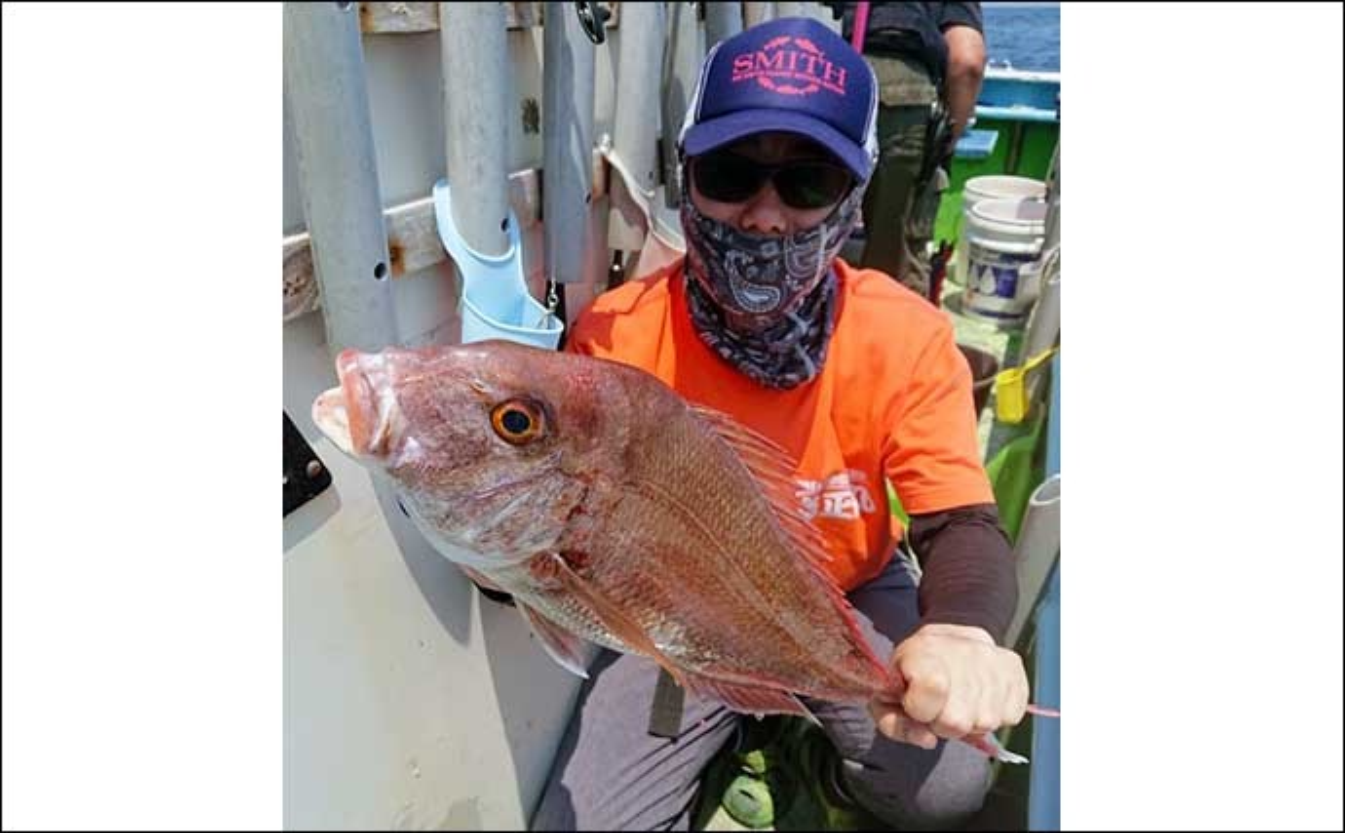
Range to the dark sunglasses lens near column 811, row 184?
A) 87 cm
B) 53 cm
A)
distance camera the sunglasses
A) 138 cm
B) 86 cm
B)
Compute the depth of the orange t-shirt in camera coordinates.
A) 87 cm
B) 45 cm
A)
